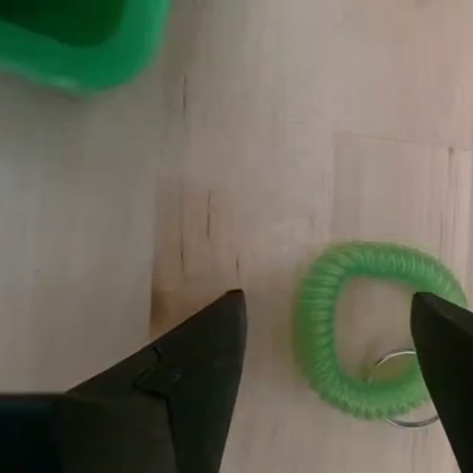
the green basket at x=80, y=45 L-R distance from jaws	left 5.5 cm
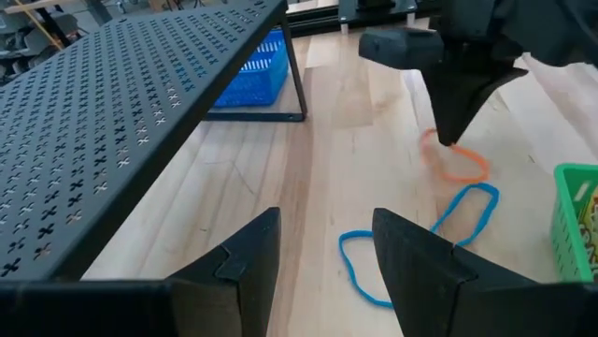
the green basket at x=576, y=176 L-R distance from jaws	right 15.8 cm
